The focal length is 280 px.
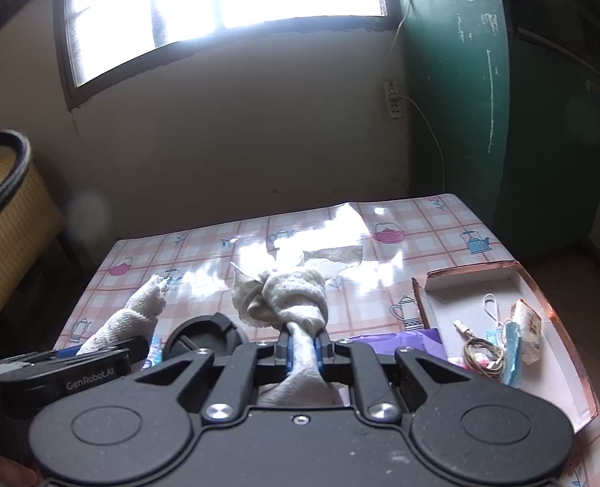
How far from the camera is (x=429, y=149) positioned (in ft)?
3.099

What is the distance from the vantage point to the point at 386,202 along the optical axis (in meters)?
0.587

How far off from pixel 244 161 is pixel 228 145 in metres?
0.094

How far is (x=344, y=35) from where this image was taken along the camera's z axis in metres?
0.792

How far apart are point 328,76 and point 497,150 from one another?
673 mm

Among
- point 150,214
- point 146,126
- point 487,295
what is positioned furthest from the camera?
point 150,214

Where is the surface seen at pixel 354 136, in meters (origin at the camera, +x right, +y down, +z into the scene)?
(0.218, -0.521, 1.059)

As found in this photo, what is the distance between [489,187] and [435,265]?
17.95 inches

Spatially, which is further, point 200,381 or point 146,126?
point 146,126

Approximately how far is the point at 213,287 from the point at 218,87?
82.9 centimetres

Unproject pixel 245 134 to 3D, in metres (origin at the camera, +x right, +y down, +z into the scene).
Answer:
(-0.224, -0.503, 0.998)

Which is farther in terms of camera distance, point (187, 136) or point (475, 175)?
point (187, 136)

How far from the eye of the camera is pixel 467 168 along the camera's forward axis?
2.433ft

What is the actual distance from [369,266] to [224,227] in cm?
33.7

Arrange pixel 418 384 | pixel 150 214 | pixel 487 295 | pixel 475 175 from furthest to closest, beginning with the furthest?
pixel 150 214 → pixel 475 175 → pixel 487 295 → pixel 418 384

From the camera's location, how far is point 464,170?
0.765m

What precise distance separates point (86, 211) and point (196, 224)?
1.931 ft

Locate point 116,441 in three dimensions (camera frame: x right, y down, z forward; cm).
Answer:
(-3.7, 3.6, 3.8)

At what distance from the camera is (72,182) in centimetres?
93.0

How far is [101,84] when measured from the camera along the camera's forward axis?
72.2 centimetres

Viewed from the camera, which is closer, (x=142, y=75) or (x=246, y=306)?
(x=246, y=306)

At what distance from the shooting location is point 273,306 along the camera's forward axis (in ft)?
0.442

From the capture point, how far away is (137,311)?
19.0 cm
